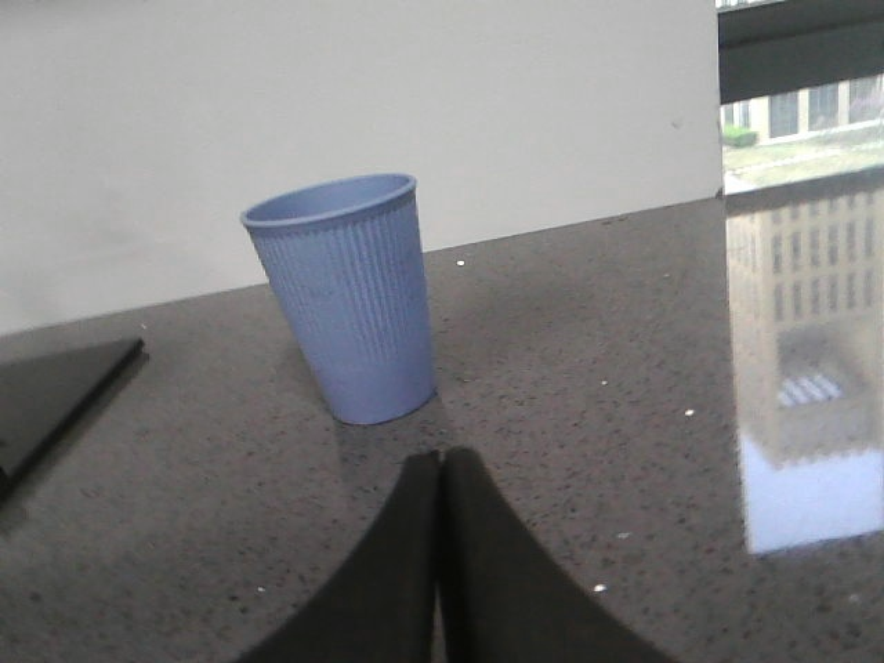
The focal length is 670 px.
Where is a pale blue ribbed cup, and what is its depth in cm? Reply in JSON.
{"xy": [336, 242], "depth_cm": 28.4}
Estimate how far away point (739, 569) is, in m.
0.207
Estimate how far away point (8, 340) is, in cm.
58.8
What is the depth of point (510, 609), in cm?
6.5
